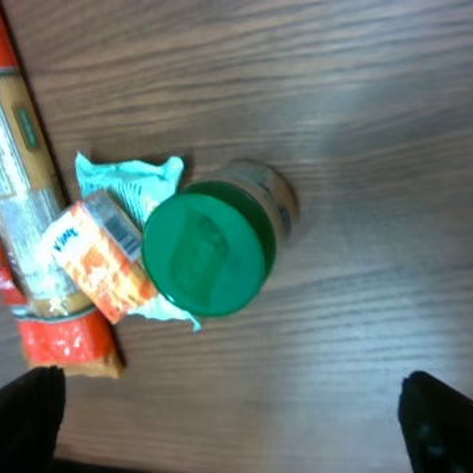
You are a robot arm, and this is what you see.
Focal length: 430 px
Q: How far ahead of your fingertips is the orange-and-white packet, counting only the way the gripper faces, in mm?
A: The axial distance from the jaws to the orange-and-white packet is 157 millimetres.
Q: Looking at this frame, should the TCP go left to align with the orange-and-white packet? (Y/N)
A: Y
